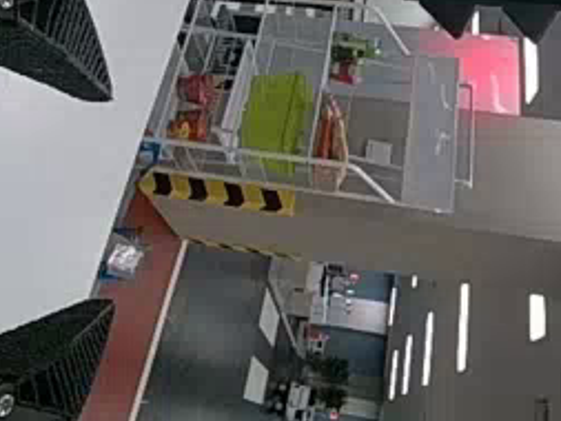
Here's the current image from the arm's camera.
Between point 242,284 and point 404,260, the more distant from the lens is point 242,284.
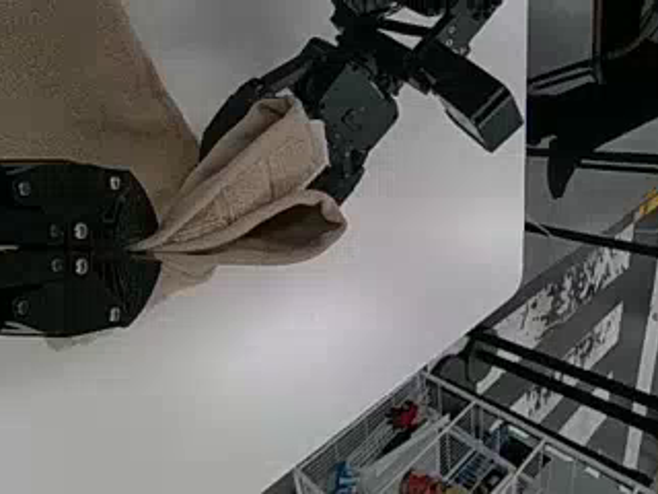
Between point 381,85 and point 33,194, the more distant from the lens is point 381,85.
